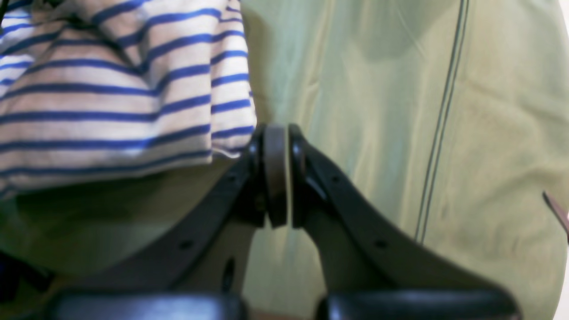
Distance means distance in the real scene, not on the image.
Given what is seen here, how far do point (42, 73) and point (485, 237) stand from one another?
0.370 metres

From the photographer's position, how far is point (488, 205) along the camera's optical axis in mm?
233

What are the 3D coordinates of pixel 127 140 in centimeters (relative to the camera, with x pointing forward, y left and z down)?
(14.3, 9.2, -1.2)

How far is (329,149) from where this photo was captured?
0.714 ft

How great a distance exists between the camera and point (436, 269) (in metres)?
0.051

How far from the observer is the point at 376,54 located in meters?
0.241

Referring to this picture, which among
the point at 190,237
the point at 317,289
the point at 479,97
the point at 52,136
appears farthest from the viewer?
the point at 479,97

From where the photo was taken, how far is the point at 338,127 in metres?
0.222

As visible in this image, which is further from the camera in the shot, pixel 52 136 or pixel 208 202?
pixel 52 136

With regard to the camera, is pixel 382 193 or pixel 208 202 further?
pixel 382 193

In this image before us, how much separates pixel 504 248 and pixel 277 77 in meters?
0.267

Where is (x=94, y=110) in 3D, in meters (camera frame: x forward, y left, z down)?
(0.145, 0.114, -0.030)

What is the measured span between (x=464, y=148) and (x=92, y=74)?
12.25 inches

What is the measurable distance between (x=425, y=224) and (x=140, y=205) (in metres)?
0.242

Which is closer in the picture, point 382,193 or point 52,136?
point 52,136

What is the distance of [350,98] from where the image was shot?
22.9 cm

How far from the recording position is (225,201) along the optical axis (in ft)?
0.243

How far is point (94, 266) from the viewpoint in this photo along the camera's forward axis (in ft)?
0.584

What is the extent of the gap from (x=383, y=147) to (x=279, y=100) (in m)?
0.105

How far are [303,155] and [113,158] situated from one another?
0.389ft

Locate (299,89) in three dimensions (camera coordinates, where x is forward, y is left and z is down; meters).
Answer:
(0.222, -0.013, -0.065)

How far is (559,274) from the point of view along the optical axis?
23.3cm

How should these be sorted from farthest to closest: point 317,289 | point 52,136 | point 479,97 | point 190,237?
point 479,97, point 317,289, point 52,136, point 190,237
